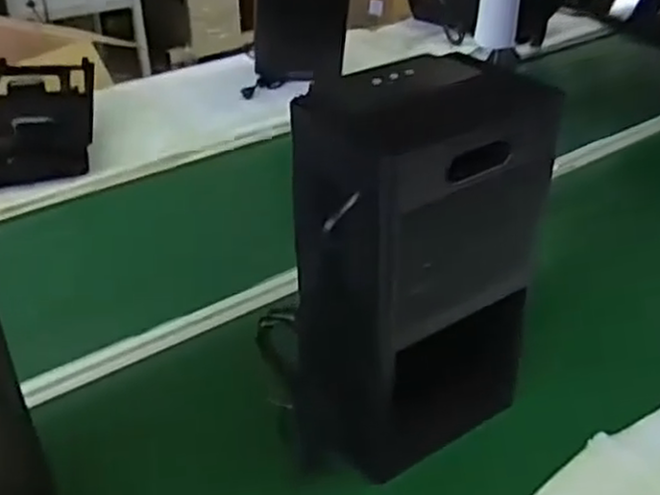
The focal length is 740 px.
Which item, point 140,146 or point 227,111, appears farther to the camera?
point 227,111

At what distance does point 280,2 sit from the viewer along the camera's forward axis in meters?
1.598

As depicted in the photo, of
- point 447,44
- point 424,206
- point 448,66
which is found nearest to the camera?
point 424,206

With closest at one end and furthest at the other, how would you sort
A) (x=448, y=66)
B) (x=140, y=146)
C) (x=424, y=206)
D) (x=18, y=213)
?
1. (x=424, y=206)
2. (x=448, y=66)
3. (x=18, y=213)
4. (x=140, y=146)

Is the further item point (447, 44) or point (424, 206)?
point (447, 44)

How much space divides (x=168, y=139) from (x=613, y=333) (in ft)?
3.200

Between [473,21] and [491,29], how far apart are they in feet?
0.158

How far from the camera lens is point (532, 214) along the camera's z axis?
2.170ft

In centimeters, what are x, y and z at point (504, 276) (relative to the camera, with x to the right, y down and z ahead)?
(16.0, 2.6, 68.0)

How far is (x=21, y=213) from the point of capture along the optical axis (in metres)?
1.190

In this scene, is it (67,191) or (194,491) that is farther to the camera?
(67,191)

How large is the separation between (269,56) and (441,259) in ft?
3.777

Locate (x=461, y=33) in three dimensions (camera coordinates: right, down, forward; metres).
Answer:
(0.323, -0.526, 1.831)

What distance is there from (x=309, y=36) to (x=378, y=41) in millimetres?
354

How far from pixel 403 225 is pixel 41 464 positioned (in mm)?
393

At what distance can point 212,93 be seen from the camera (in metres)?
1.570

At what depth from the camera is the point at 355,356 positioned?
670mm

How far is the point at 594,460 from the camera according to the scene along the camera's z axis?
0.719m

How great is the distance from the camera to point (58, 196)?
1.207m

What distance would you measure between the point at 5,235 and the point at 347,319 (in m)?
0.752

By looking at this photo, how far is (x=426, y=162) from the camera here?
0.568m

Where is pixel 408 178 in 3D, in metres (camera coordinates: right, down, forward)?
(0.059, -0.052, 0.558)

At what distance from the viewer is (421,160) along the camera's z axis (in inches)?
22.35
